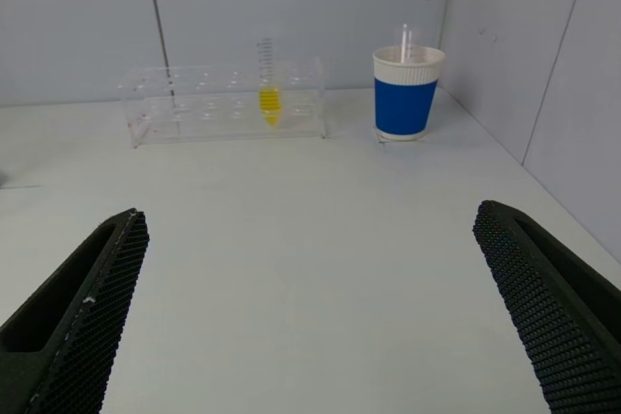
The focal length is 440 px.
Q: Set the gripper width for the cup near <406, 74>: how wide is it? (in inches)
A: 2.5 inches
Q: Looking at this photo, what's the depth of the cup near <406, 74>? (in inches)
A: 18.0 inches
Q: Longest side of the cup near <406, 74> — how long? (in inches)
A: 4.1 inches
